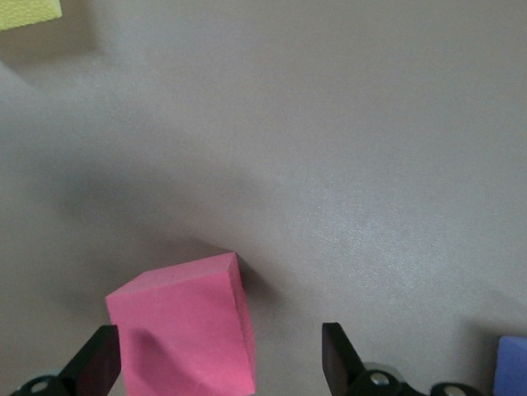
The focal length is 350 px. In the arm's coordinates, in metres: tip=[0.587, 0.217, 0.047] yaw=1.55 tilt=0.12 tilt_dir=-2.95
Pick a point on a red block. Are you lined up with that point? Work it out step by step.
Red block: pixel (186, 345)
Spot straight below the gripper: (221, 328)
Offset right in the picture: about -0.015 m
Offset up in the picture: about -0.005 m
Picture right, in the arm's axes = (cos(yaw), sin(yaw)) = (cos(1.55), sin(1.55)) = (0.021, 1.000)
Picture up, in the arm's axes = (-sin(yaw), cos(yaw)) = (-1.000, 0.021)
Move = offset right * picture right + offset up * picture up = -0.015 * (0.021, 1.000) + (-0.005) * (-1.000, 0.021) = (0.005, -0.015) m
Goal = tip + move = (0.587, 0.217) + (0.005, -0.015) = (0.592, 0.202) m
Distance to move = sqrt(0.005^2 + (-0.015)^2) = 0.016 m
Lined up (within 0.02 m)? 0.016 < 0.02, so yes
